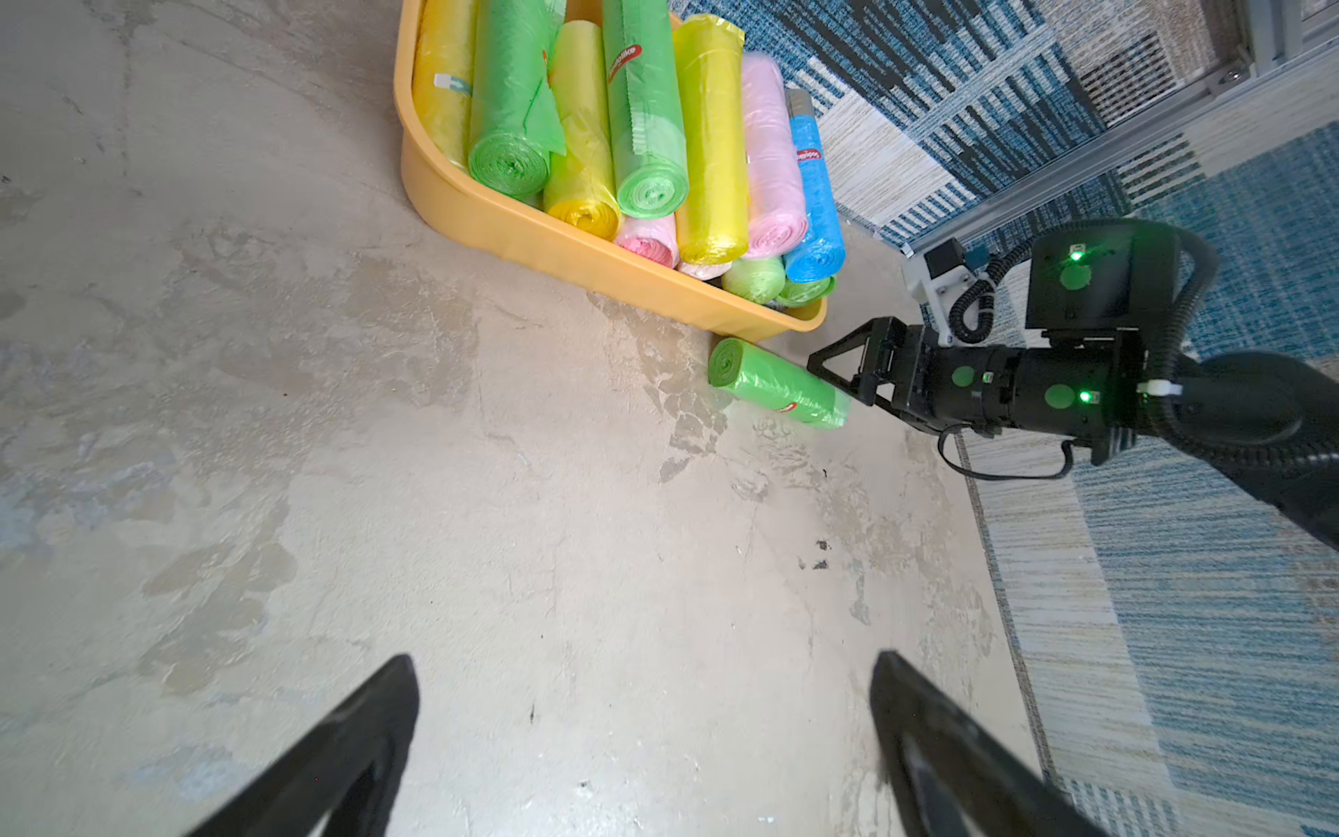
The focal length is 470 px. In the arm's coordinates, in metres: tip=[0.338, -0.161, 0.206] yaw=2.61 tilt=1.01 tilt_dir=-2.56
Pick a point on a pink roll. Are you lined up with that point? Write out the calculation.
Pink roll: at (778, 219)
Where the gripper would land if it went straight down: (434, 638)
Offset right in the picture: about 0.149 m
Offset up in the picture: about 0.236 m
Picture right, in the arm's axes = (cos(yaw), sin(yaw)) = (cos(2.61), sin(2.61)) = (-0.862, 0.507)
Picture up, in the arm's axes = (-sin(yaw), cos(yaw)) = (-0.507, -0.862)
Move = offset right * picture right + offset up * picture up = 0.149 * (-0.862, 0.507) + 0.236 * (-0.507, -0.862) = (-0.248, -0.128) m
Goal = tip + move = (0.338, -0.161) + (-0.248, -0.128) = (0.090, -0.289) m
Length of the move = sqrt((-0.248)^2 + (-0.128)^2) = 0.279 m
Lined up (within 0.02 m)? 0.279 >= 0.02, so no
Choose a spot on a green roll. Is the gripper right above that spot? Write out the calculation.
Green roll: at (746, 370)
Where the gripper would land if it went straight down: (434, 638)
Offset right in the picture: about 0.195 m
Offset up in the picture: about 0.177 m
Picture right, in the arm's axes = (cos(yaw), sin(yaw)) = (cos(2.61), sin(2.61)) = (-0.862, 0.507)
Picture up, in the arm's axes = (-sin(yaw), cos(yaw)) = (-0.507, -0.862)
Move = offset right * picture right + offset up * picture up = 0.195 * (-0.862, 0.507) + 0.177 * (-0.507, -0.862) = (-0.258, -0.054) m
Goal = tip + move = (0.338, -0.161) + (-0.258, -0.054) = (0.080, -0.215) m
Length of the move = sqrt((-0.258)^2 + (-0.054)^2) = 0.264 m
Lined up (within 0.02 m)? 0.264 >= 0.02, so no
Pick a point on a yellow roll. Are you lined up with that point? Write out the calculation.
Yellow roll: at (708, 39)
Where the gripper would land if it went straight down: (434, 638)
Offset right in the picture: about 0.082 m
Offset up in the picture: about 0.327 m
Picture right, in the arm's axes = (cos(yaw), sin(yaw)) = (cos(2.61), sin(2.61)) = (-0.862, 0.507)
Picture up, in the arm's axes = (-sin(yaw), cos(yaw)) = (-0.507, -0.862)
Move = offset right * picture right + offset up * picture up = 0.082 * (-0.862, 0.507) + 0.327 * (-0.507, -0.862) = (-0.236, -0.240) m
Goal = tip + move = (0.338, -0.161) + (-0.236, -0.240) = (0.102, -0.401) m
Length of the move = sqrt((-0.236)^2 + (-0.240)^2) = 0.337 m
Lined up (within 0.02 m)? 0.337 >= 0.02, so no
